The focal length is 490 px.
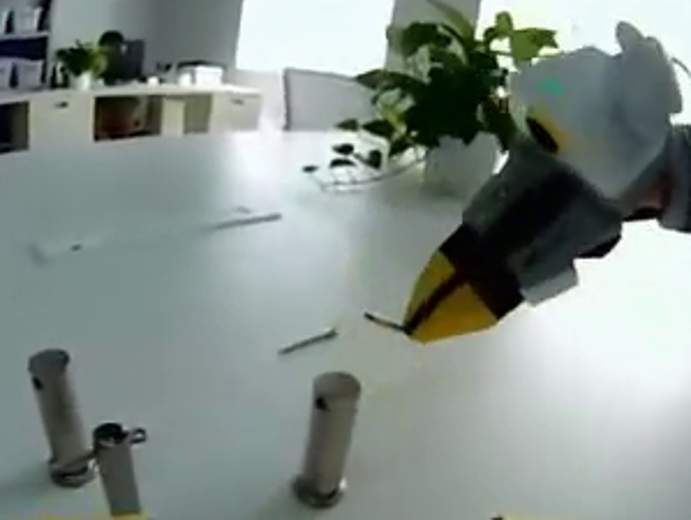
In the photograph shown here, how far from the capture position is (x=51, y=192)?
0.590 metres

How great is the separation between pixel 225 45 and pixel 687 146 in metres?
4.842

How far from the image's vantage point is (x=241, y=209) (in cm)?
61.4

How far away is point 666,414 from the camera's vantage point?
0.321m

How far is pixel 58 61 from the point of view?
2757 millimetres

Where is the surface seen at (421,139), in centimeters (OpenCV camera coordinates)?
(13.1, -20.6, 81.6)

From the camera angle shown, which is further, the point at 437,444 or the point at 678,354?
the point at 678,354

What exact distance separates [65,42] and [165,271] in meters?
5.230

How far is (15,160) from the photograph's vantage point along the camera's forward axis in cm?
75.8

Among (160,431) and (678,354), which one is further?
(678,354)

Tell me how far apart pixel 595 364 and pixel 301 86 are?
1.539 metres

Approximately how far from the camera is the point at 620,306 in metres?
0.528

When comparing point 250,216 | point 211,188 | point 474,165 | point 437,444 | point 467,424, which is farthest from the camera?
point 474,165

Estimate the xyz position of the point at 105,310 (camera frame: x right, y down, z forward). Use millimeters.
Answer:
(-179, 35, 335)

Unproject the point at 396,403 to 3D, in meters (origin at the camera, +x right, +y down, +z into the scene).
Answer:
(0.032, 0.088, 0.294)

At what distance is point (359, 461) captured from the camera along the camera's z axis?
0.242 metres

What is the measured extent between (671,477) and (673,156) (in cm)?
20.5

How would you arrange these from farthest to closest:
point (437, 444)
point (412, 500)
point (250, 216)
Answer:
point (250, 216) > point (437, 444) > point (412, 500)

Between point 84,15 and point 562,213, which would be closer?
point 562,213

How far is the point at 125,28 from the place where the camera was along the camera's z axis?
4.660 m

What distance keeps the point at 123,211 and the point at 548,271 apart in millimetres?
490

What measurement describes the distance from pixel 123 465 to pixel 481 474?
0.187 m

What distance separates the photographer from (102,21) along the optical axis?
14.549 ft
